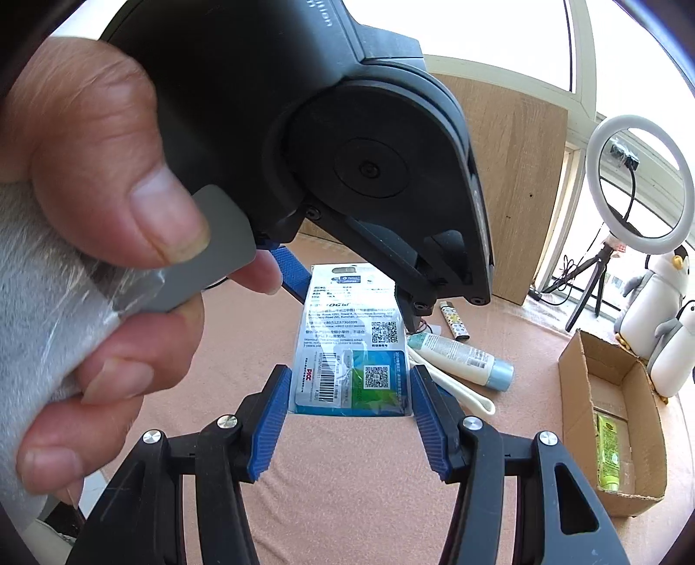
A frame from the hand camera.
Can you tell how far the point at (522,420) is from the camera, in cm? 22.6 centimeters
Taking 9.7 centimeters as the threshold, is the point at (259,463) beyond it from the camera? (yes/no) no
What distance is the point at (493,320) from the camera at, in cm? 37.4 centimeters
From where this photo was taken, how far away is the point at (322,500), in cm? 16.8 centimeters
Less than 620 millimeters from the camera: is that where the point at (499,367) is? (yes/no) yes
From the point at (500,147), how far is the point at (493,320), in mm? 287 millimeters
